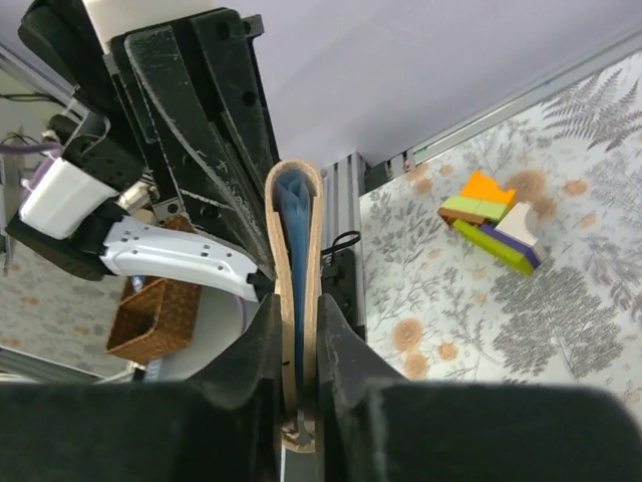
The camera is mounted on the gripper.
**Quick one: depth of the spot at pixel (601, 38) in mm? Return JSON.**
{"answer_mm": 586}

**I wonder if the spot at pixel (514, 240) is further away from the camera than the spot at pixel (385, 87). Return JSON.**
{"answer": false}

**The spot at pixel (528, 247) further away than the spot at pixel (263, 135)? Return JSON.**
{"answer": true}

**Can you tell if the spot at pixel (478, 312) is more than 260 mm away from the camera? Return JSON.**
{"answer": true}

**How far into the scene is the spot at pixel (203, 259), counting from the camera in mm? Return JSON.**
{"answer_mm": 483}

